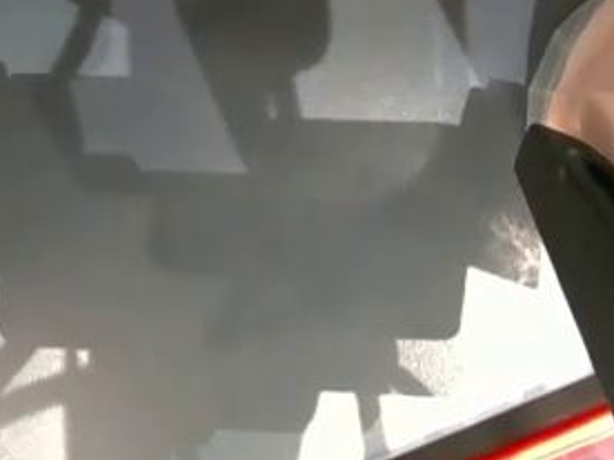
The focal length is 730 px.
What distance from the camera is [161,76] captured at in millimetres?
151

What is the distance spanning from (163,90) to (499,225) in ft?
0.247

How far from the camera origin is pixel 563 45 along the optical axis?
14.6cm

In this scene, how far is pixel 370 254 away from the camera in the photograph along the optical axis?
0.158 metres

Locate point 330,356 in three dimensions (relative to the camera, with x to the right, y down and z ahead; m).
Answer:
(0.004, 0.027, 0.160)

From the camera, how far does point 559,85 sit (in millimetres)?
142

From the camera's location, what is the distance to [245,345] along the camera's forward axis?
158 mm

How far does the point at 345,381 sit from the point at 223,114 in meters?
0.062

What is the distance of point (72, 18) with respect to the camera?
0.485 ft

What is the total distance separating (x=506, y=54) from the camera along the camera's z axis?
0.156 meters

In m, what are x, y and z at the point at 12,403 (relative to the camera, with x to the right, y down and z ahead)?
(-0.064, 0.038, 0.155)

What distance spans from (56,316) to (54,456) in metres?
0.031

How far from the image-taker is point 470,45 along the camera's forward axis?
0.510 feet

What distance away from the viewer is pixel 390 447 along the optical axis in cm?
16.3

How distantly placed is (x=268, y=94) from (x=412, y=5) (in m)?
0.035

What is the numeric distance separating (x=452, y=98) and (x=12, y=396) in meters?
0.114

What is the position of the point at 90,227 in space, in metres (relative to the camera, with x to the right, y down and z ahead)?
(-0.046, 0.000, 0.153)
